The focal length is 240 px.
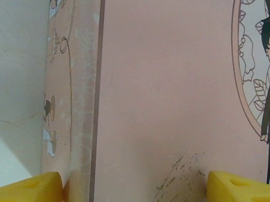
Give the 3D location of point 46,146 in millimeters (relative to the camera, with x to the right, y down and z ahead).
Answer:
(-49, 25, 129)

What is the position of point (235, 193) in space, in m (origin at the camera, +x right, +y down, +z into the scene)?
(0.030, 0.028, 0.072)

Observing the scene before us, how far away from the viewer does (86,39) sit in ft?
0.244

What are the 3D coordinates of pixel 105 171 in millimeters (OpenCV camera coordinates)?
(-10, 23, 77)

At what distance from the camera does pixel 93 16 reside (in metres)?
0.073

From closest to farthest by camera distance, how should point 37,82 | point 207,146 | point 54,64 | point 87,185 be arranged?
point 87,185 → point 207,146 → point 54,64 → point 37,82

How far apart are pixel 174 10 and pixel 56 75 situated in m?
0.061

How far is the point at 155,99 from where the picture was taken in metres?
0.083

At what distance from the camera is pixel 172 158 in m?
0.088

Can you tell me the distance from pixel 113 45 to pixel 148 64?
14 millimetres

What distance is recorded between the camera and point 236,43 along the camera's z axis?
9.9cm

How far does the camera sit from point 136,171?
82mm

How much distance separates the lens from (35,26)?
0.137 metres

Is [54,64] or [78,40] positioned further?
[54,64]

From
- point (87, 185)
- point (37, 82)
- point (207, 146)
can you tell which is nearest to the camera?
point (87, 185)

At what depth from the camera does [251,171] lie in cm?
11.0

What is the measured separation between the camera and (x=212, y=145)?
0.318ft

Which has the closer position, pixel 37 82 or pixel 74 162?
pixel 74 162

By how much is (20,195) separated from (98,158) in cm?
2.6

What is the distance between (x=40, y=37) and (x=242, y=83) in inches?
4.48

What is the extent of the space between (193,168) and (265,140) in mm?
45

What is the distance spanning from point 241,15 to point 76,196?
0.315 ft
